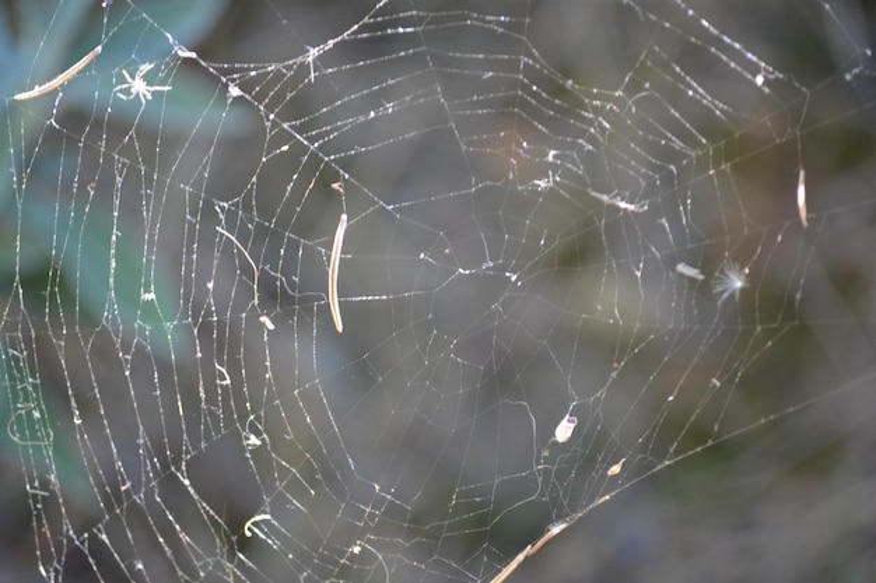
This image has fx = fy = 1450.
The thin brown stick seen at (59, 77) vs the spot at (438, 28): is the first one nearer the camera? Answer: Yep.
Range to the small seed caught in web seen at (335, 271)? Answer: 22.8 centimetres.
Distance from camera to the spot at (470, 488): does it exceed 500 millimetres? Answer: Nope.
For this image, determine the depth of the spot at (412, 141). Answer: 28.3 centimetres.
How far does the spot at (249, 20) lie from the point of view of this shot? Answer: 27.9 centimetres.
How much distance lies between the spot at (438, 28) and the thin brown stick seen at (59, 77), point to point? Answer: 10.1 centimetres.
